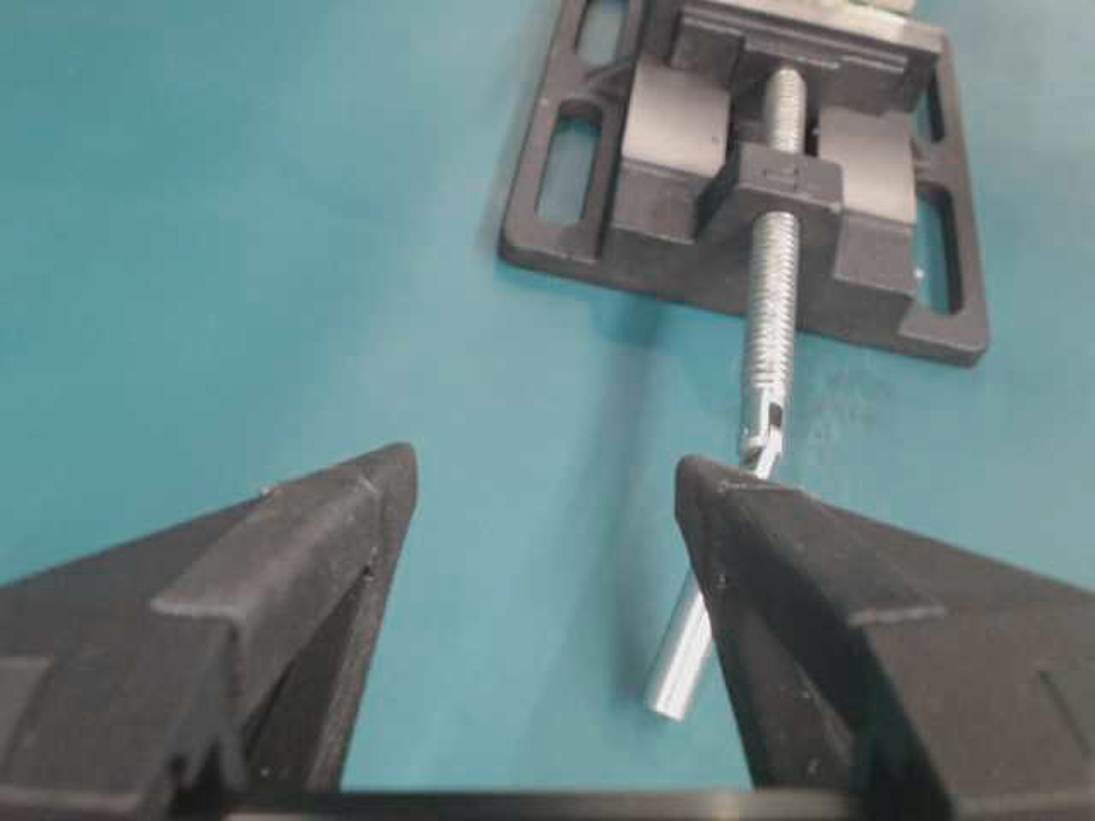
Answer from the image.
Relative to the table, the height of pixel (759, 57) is four centimetres.
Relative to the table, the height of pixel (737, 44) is four centimetres.
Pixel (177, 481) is zero centimetres above the table.
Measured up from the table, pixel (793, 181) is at five centimetres.
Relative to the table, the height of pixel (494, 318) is zero centimetres.
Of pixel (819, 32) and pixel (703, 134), pixel (703, 134) is lower.
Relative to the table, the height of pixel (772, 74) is four centimetres.
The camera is twenty-six centimetres above the table.
